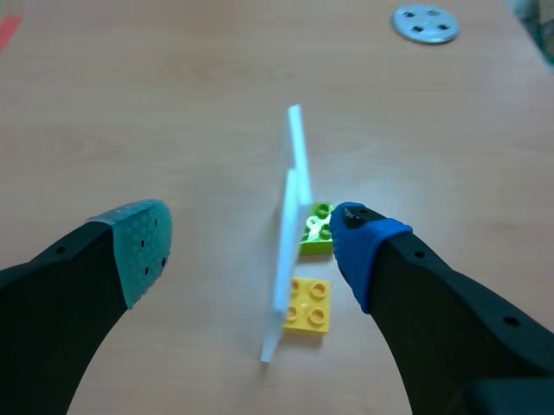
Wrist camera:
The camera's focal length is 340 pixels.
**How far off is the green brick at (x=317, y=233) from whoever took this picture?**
9.4 inches

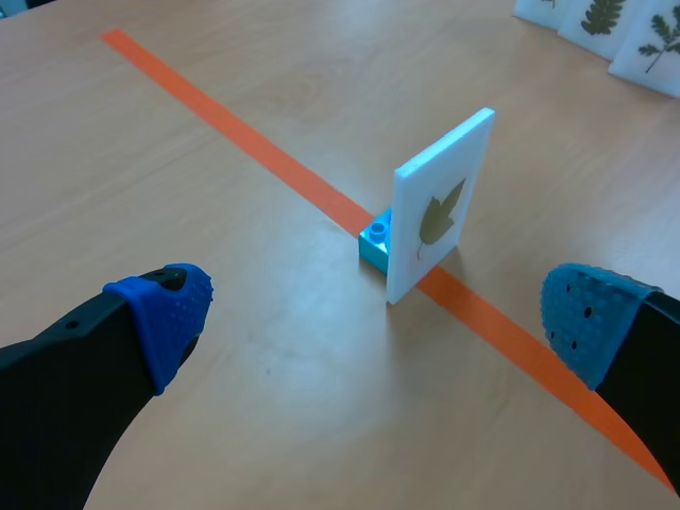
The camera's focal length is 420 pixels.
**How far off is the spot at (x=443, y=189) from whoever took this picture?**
7.2 inches

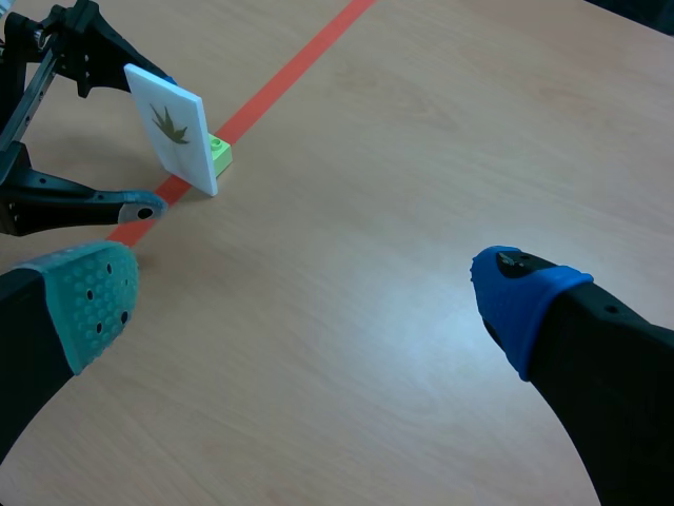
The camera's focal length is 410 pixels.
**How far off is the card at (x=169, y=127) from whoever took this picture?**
10.9 inches

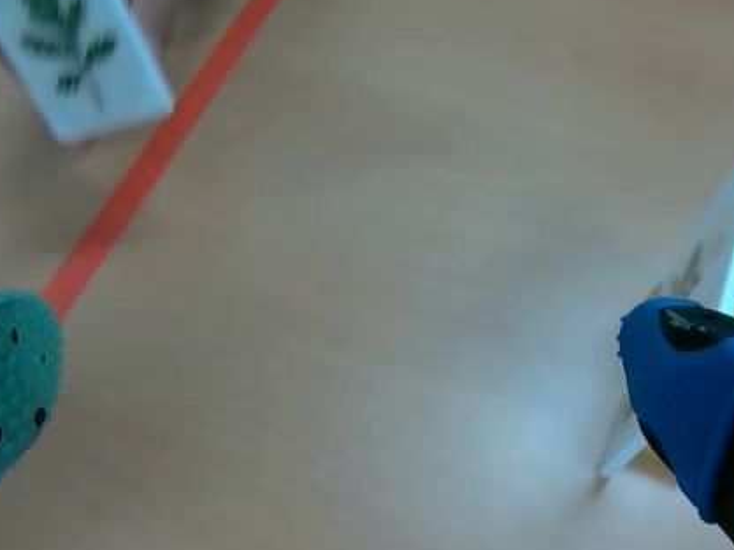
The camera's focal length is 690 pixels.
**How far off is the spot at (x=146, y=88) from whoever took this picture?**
12.9 inches

